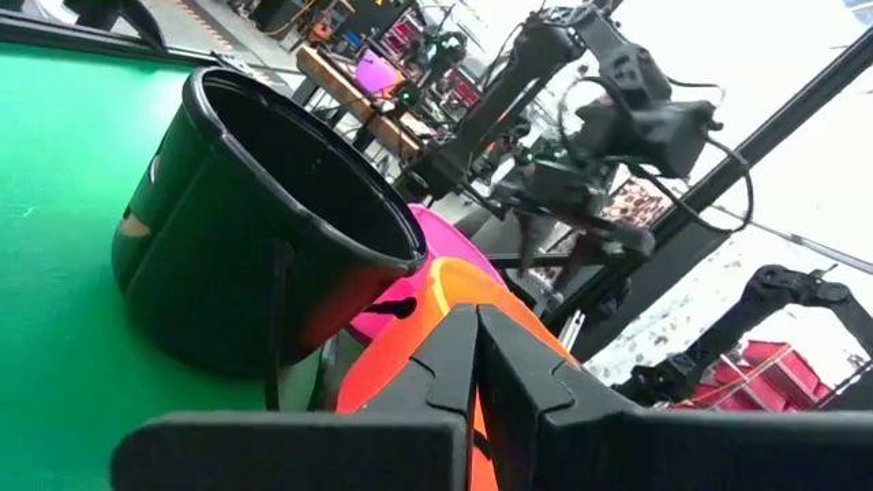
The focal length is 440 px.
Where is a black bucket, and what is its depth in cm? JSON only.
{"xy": [255, 183], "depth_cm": 20.5}
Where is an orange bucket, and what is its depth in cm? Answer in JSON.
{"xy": [459, 284], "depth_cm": 34.0}
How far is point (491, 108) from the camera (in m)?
0.695
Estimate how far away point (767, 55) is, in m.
3.248
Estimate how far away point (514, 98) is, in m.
0.686
